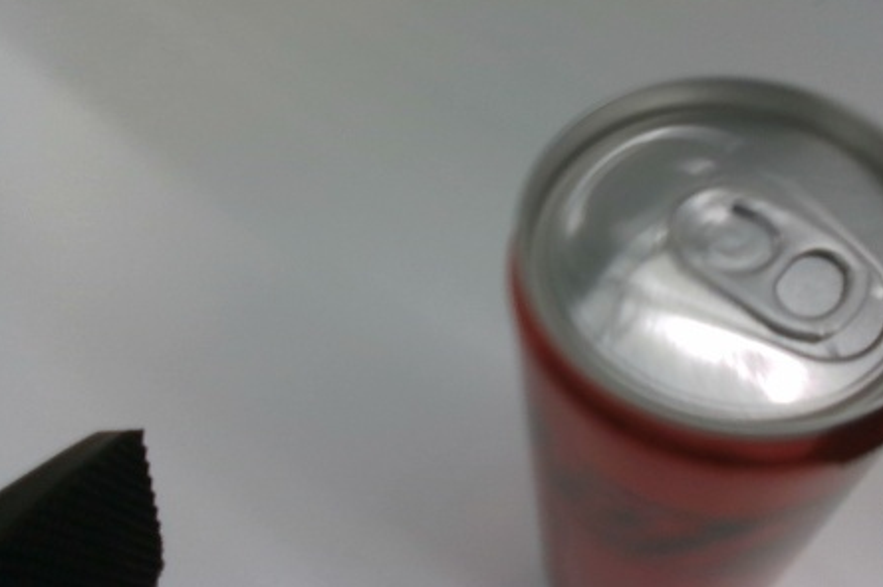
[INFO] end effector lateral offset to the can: right: 3.4 cm
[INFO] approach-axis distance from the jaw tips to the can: 3.4 cm
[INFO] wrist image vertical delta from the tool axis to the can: up: 0.9 cm
